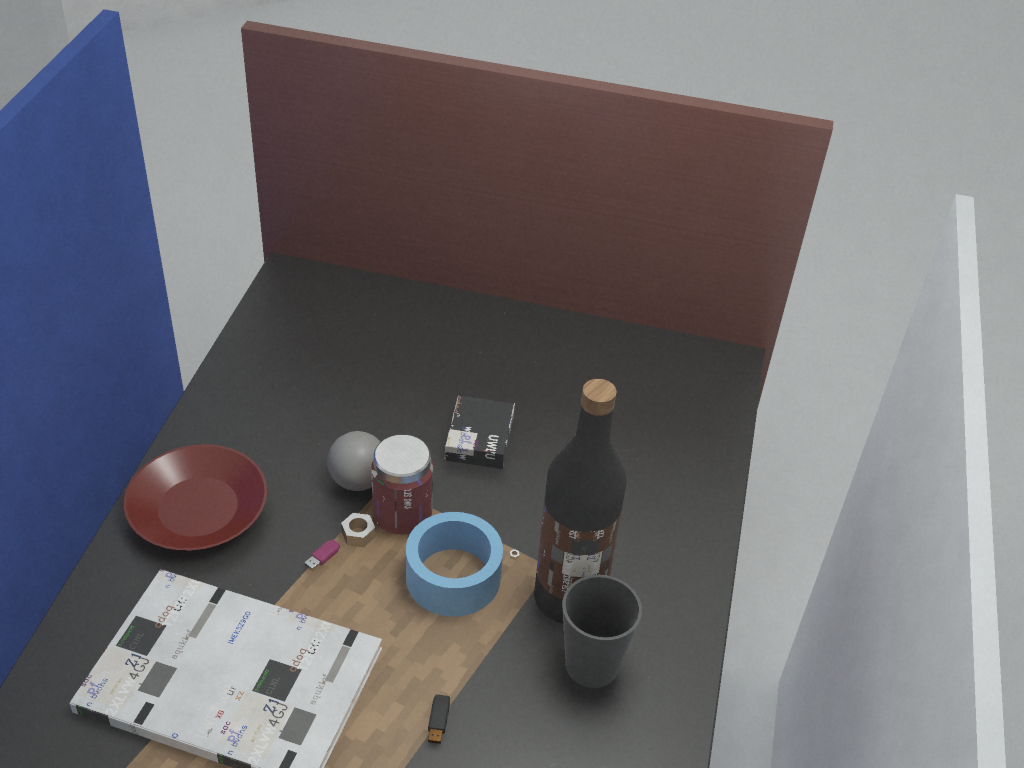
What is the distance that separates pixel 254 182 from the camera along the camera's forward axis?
10.125 feet

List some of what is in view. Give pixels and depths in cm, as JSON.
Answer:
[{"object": "bottle", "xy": [581, 503], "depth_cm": 117.4}, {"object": "jar", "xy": [401, 483], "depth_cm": 131.6}]

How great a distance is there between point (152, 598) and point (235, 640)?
0.103 m

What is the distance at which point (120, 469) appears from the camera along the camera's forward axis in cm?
181.0

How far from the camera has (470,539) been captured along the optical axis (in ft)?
4.424

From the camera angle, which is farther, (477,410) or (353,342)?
(353,342)

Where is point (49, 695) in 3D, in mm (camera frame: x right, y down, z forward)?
(-444, 299, 1210)

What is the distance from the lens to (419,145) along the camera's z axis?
1.548m

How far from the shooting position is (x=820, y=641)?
1.766 m

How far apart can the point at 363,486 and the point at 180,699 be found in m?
0.308

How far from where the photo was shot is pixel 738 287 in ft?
5.182

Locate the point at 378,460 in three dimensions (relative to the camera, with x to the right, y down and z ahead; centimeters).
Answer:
(-14.0, 8.0, 132.1)

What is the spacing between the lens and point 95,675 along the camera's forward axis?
1.210 meters

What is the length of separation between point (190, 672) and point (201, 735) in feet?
0.234

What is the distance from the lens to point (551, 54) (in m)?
3.622

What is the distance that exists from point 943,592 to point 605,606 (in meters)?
0.321

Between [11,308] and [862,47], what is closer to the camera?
[11,308]
